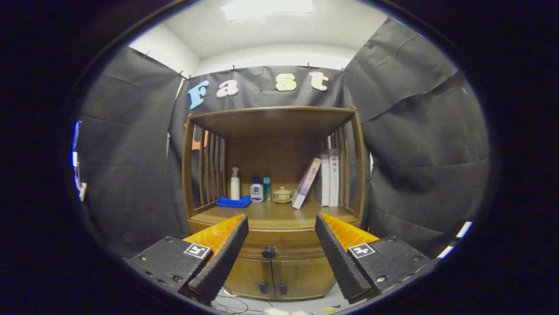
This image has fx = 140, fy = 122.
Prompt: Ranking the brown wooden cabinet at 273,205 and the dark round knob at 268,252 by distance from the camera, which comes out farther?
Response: The brown wooden cabinet

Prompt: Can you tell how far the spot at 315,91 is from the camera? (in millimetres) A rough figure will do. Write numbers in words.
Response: One thousand one hundred ninety-one millimetres

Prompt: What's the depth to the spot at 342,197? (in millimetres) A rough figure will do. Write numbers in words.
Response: Four hundred ninety-nine millimetres

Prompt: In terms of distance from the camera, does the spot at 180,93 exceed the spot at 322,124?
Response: Yep

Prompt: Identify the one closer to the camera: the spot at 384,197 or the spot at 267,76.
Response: The spot at 384,197

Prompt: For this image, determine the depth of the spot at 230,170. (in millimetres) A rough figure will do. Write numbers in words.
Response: Seven hundred nineteen millimetres

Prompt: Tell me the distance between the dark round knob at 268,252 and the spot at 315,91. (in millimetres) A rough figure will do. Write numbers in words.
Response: One thousand four hundred twenty-four millimetres

